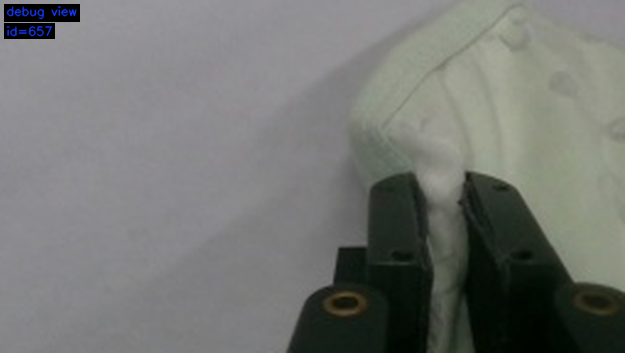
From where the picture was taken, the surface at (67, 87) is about 15.0 cm away.
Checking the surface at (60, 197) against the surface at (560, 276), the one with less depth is the surface at (560, 276).
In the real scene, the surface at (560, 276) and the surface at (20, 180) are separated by 12.4 cm, point to point.
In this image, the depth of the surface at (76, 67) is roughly 15.3 cm.
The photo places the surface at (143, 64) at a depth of 15.4 cm.
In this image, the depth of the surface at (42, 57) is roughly 15.4 cm.
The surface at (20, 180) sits 13.7 cm from the camera.
